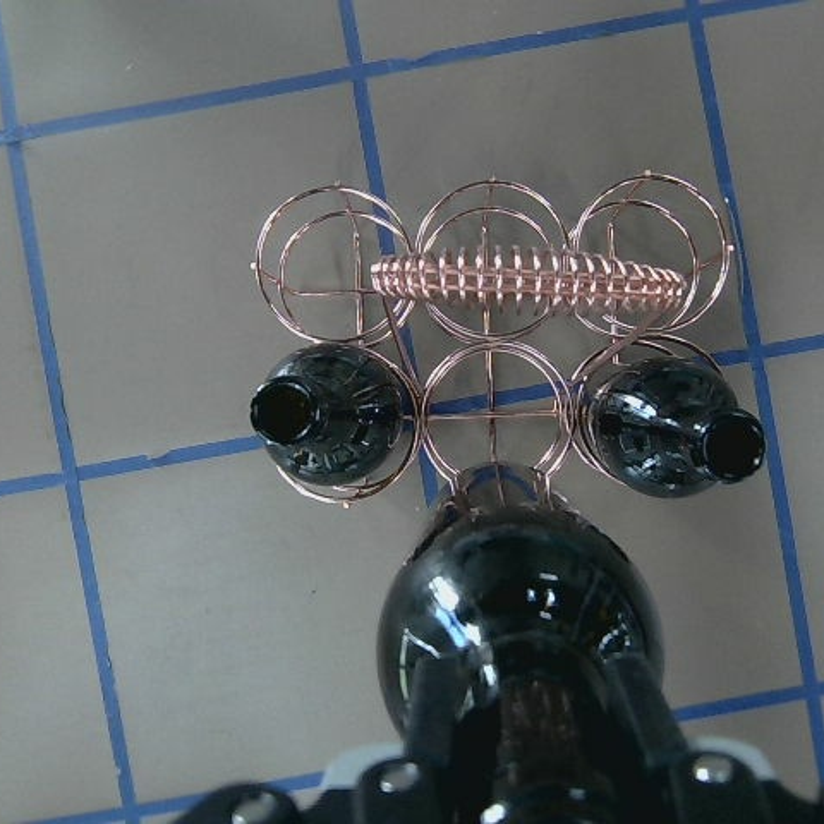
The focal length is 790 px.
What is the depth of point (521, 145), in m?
0.544
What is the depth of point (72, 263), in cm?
54.5
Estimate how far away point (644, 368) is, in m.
0.393
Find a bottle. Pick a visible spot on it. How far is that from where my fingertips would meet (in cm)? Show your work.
Where the fingertips would meet: pixel (532, 705), depth: about 16.0 cm
Bottle: pixel (321, 412), depth: about 29.8 cm
Ahead = object depth - fingertip depth = 29.8 - 16.0 = 13.8 cm
Right of the fingertips: about -7.0 cm
Down from the fingertips: about -5.8 cm
Straight-line distance = sqrt(ahead^2 + right^2 + down^2) = sqrt(13.8^2 + (-7.0)^2 + (-5.8)^2) = 16.5 cm
